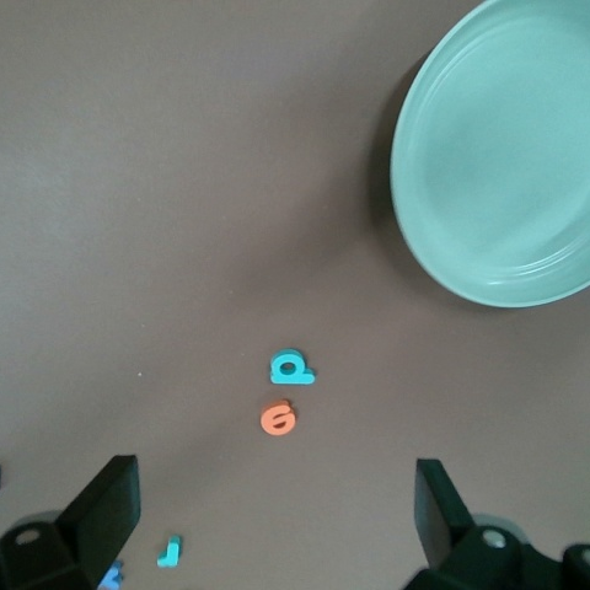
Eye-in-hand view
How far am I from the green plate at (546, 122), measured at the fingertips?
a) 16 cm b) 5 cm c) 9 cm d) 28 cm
d) 28 cm
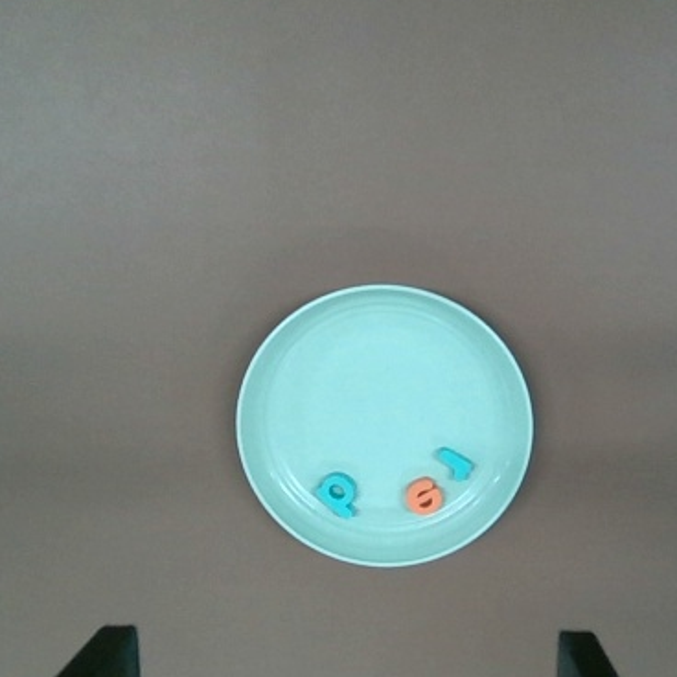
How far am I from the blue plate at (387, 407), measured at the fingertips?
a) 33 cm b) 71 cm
a) 33 cm
